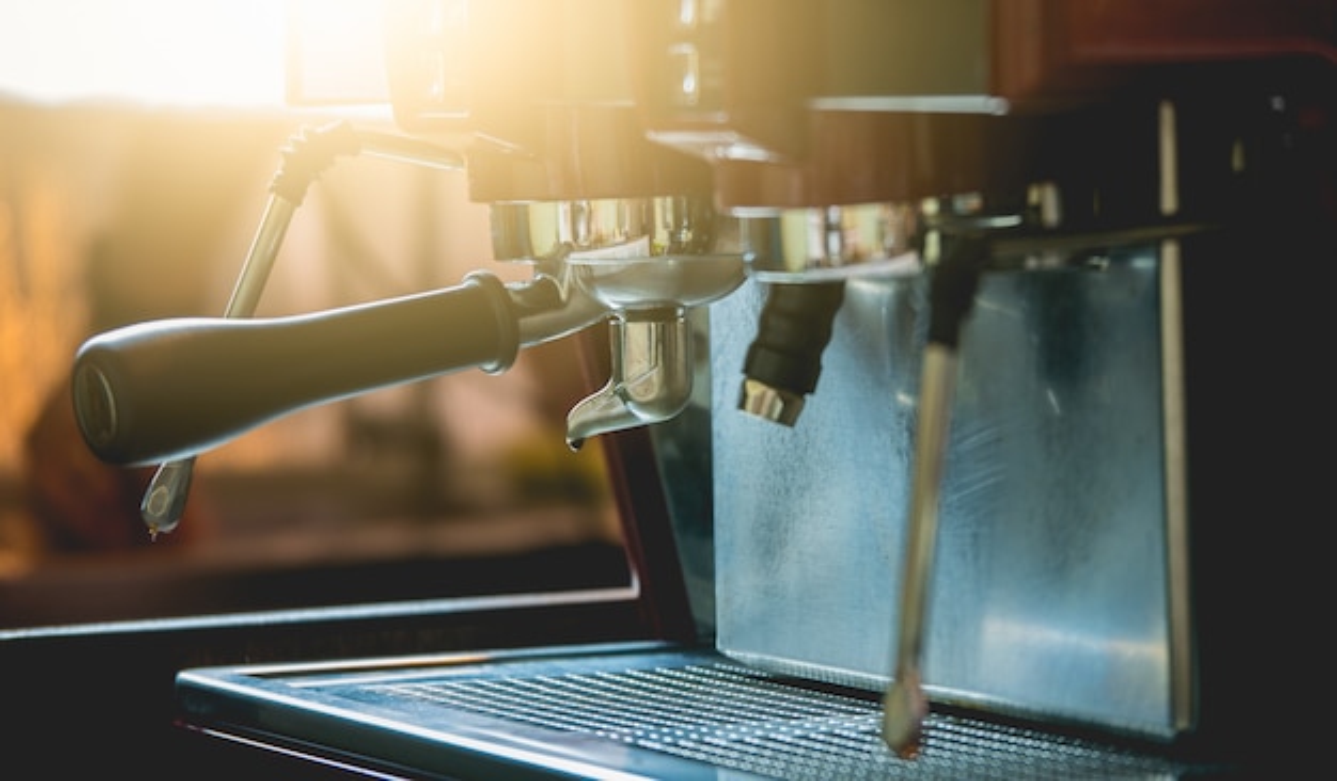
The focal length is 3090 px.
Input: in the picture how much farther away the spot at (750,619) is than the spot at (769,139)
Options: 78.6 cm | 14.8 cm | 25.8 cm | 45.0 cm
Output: 25.8 cm
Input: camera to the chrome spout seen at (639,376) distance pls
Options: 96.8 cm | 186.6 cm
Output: 96.8 cm
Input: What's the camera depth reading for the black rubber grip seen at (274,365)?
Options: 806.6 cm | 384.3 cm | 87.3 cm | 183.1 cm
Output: 87.3 cm
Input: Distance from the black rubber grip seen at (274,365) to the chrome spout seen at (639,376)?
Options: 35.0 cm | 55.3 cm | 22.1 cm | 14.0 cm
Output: 14.0 cm
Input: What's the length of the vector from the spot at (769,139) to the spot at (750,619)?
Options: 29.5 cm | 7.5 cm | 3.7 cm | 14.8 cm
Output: 29.5 cm
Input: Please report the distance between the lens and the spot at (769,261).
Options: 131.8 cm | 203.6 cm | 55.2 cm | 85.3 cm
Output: 85.3 cm
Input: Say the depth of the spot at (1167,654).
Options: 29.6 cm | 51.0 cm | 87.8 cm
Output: 87.8 cm
